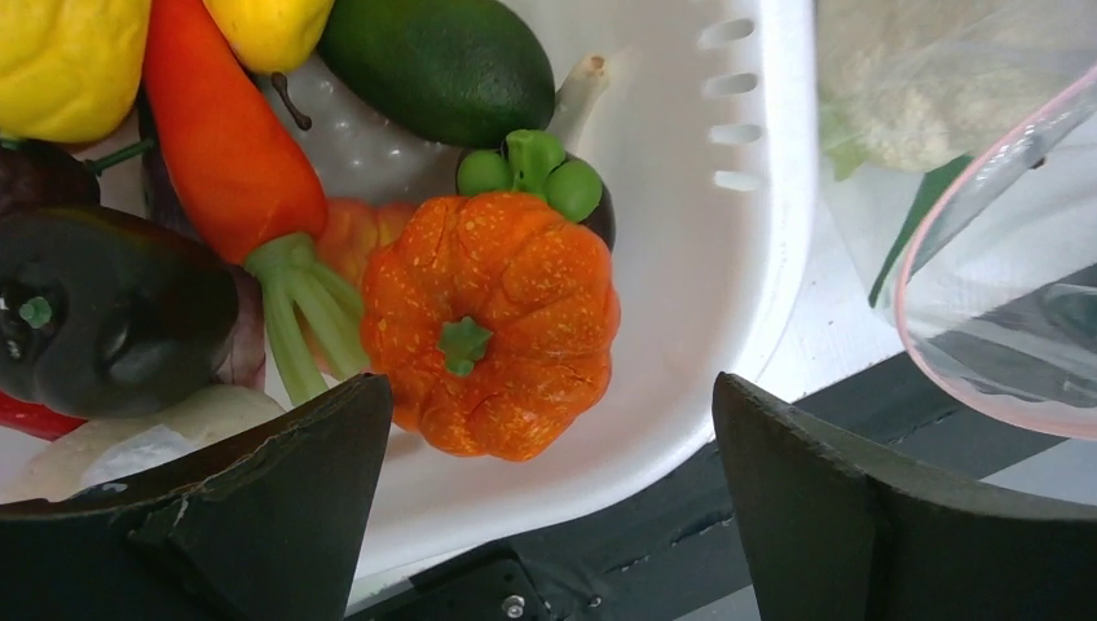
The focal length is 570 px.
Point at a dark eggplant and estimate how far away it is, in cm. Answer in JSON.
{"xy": [102, 312], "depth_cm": 13.9}
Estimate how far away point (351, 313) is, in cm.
17.4
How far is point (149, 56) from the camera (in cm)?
16.6
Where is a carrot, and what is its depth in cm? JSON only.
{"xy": [225, 141], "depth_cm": 16.6}
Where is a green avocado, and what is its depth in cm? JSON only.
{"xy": [440, 66], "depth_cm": 19.4}
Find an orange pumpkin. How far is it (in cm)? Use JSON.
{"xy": [492, 325], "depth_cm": 14.5}
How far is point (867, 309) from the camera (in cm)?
33.1
